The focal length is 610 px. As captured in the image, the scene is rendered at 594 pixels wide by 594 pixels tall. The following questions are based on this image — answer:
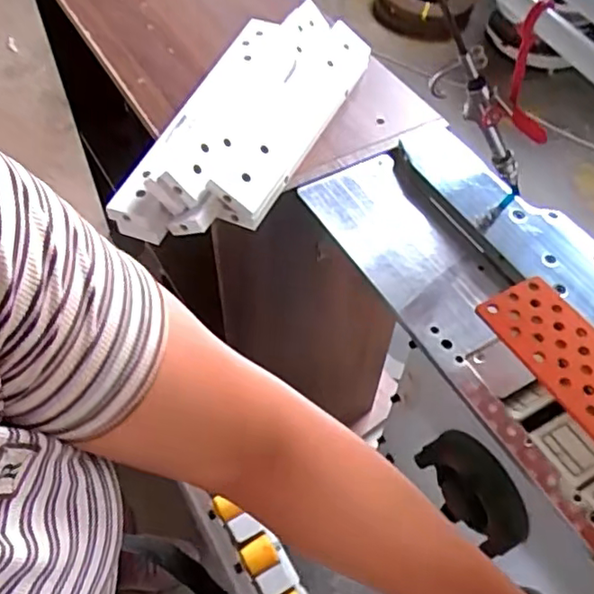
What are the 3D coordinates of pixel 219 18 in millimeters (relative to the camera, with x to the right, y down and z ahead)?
(-136, -488, 1083)

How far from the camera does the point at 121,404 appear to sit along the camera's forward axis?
0.950 ft

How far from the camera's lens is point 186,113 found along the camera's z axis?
0.762m

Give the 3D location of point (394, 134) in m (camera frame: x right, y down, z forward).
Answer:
(0.127, -0.211, 0.800)

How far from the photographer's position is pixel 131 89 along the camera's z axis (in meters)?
0.877

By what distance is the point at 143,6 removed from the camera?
98.8 centimetres

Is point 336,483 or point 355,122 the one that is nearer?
point 336,483

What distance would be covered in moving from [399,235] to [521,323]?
0.666ft

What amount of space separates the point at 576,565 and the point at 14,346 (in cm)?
57.0

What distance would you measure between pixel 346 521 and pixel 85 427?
0.575 ft

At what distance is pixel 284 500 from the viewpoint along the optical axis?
1.219 ft

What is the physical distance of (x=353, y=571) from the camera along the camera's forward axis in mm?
398

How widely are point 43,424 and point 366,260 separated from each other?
46.9 cm

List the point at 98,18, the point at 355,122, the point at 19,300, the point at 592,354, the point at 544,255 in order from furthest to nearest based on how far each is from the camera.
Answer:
1. the point at 98,18
2. the point at 355,122
3. the point at 544,255
4. the point at 592,354
5. the point at 19,300

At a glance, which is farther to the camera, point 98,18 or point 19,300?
point 98,18

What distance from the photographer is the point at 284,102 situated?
0.804m

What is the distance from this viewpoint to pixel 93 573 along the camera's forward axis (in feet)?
1.039

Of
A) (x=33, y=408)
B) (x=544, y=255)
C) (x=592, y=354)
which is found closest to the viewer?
(x=33, y=408)

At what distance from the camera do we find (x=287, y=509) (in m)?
0.375

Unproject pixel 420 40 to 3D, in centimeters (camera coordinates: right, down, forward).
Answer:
(49.5, -102.4, 246.4)

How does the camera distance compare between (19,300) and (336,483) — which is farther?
(336,483)

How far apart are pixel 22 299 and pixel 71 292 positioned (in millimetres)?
22

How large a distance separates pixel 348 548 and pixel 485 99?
42.6cm
